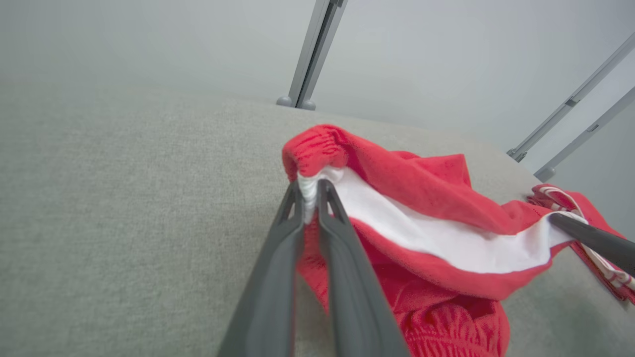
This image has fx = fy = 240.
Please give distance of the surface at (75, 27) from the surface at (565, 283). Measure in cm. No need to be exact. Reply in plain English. Measured in 3D, the distance from the surface at (75, 27) to the surface at (565, 283) is 83 centimeters.
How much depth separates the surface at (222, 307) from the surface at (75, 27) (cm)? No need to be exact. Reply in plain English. The surface at (75, 27) is more remote from the camera than the surface at (222, 307) by 28 centimeters.
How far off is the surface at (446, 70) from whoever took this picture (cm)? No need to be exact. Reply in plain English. From the lens, the surface at (446, 70) is about 70 centimeters away.
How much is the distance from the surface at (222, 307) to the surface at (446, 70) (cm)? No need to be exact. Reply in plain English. Taking depth into account, the surface at (222, 307) and the surface at (446, 70) are 81 centimeters apart.
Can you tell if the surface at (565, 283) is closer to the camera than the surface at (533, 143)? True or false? true
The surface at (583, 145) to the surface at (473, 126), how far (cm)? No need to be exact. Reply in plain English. The distance separating the surface at (583, 145) and the surface at (473, 126) is roughly 38 centimeters.
